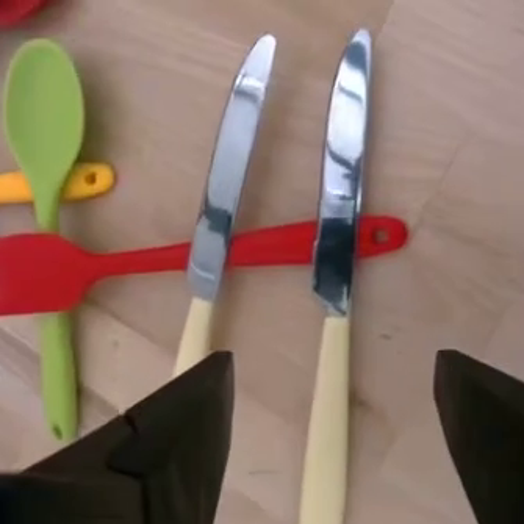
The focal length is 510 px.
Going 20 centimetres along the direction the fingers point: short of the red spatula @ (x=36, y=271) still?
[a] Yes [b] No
b
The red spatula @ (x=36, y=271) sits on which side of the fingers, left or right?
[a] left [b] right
a
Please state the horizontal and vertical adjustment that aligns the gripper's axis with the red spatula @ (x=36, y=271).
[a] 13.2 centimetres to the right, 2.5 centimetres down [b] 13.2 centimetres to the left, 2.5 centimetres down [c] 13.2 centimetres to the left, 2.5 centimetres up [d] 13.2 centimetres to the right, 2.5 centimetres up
b
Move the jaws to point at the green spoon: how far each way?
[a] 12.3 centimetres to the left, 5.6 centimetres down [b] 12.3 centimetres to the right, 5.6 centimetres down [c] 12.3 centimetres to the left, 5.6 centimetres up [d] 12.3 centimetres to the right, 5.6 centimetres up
c
